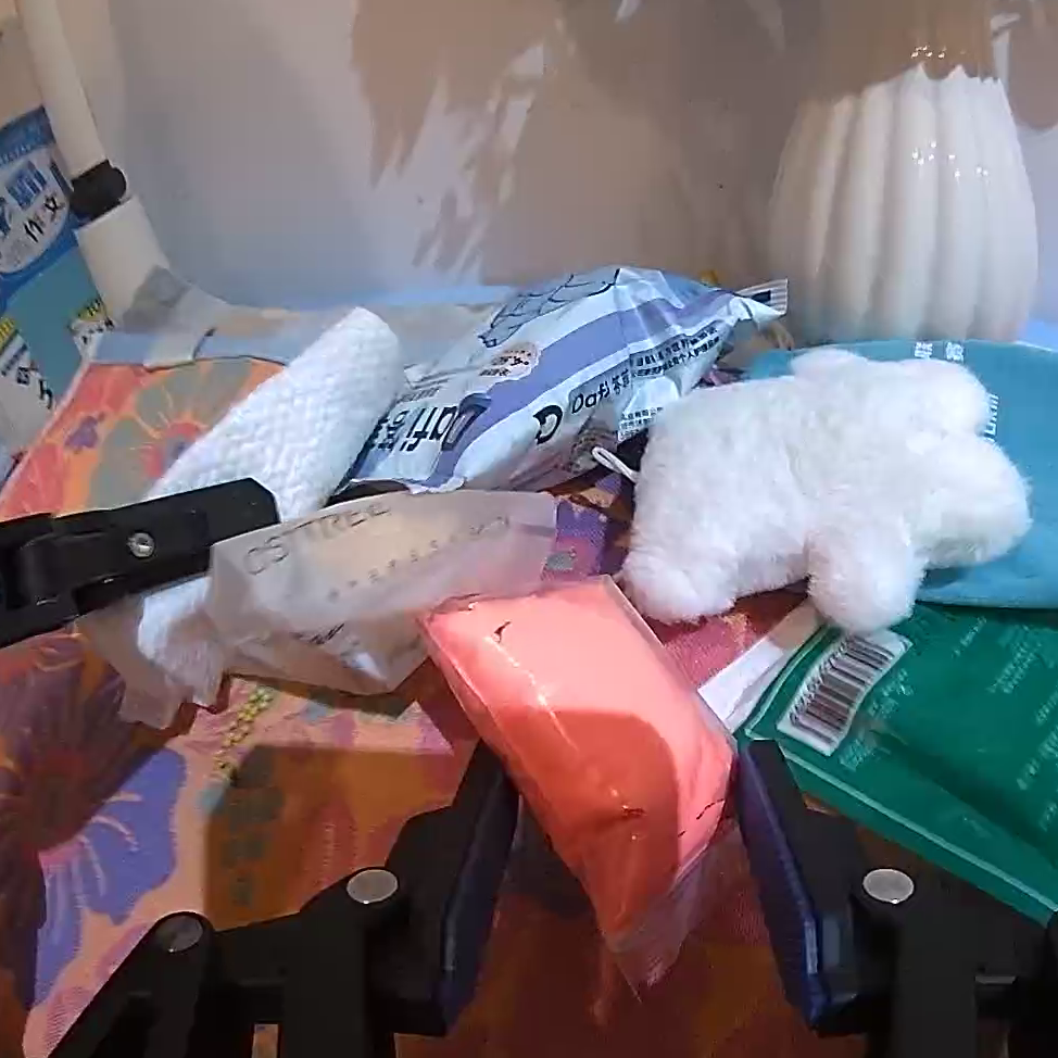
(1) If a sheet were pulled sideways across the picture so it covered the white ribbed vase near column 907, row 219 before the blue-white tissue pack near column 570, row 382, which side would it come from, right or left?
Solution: right
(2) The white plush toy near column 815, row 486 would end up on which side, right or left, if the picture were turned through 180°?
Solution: left
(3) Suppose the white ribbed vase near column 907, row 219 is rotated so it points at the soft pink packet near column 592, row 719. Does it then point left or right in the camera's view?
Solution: left
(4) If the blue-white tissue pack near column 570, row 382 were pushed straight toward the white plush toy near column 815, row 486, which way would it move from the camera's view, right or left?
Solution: right
